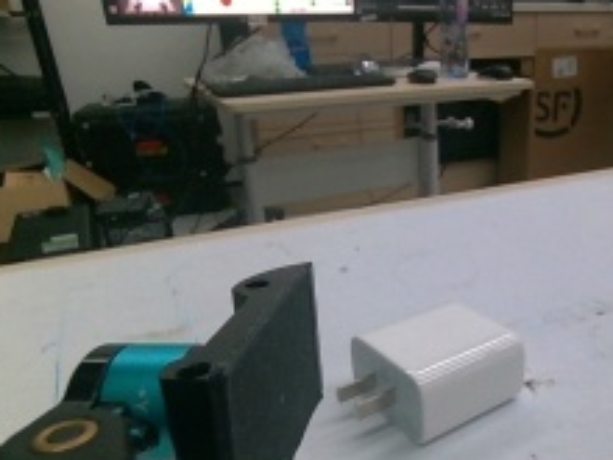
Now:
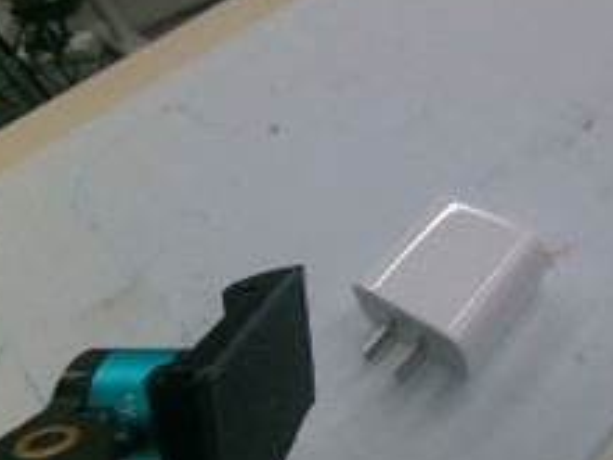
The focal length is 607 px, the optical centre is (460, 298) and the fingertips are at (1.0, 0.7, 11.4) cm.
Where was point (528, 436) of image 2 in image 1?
out of view
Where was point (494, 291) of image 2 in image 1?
[468, 362]
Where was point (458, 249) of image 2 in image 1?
[448, 327]
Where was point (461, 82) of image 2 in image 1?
[505, 270]
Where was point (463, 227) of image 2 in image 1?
[458, 317]
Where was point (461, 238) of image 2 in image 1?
[453, 322]
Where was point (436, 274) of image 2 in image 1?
[422, 338]
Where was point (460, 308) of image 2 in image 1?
[434, 362]
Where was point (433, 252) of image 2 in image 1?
[426, 325]
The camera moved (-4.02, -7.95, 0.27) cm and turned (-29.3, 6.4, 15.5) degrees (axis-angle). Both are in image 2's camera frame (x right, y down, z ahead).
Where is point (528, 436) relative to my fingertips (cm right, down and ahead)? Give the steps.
Same point in image 1: out of view, so can't triangulate
Depth ≈ 19.3 cm
Right of the camera = (x - centre x) * depth / focal length = (528 - 460) * 19.3 / 607 = 2.2 cm
Down from the camera = (y - centre y) * depth / focal length = (436 - 298) * 19.3 / 607 = 4.4 cm
Offset = (right, down, depth) - fingertips = (2.2, 4.4, 19.3) - (1.0, 0.7, 11.4) = (1.2, 3.7, 7.9) cm
Would closing now pinch that exact spot? no
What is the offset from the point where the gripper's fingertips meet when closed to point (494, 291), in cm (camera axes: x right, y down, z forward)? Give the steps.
Same point in image 1: (468, 362)
Lens distortion: small
Corrected for the turn = (468, 362) rotated by (29.3, -6.4, -15.5) degrees = (370, 45)
Disparity in y = 45 - 291 = -246 px
Pixels from centre = 45 - 298 = -253 px
Depth = (focal length * move down - pixels from centre * move ahead) / disparity = (607 * (-7.95) - (-253) * 0.27) / (-246) = (-4825.65 - (-68.31)) / (-246) = -4757.34 / (-246) = 19.3 cm
Right of the camera = (x - centre x) * depth / focal length = (494 - 460) * 19.3 / 607 = 1.1 cm
Down from the camera = (y - centre y) * depth / focal length = (291 - 298) * 19.3 / 607 = -0.2 cm
Offset = (right, down, depth) - fingertips = (1.1, -0.2, 19.3) - (1.0, 0.7, 11.4) = (0.1, -0.9, 7.9) cm
Would closing now pinch that exact spot? no
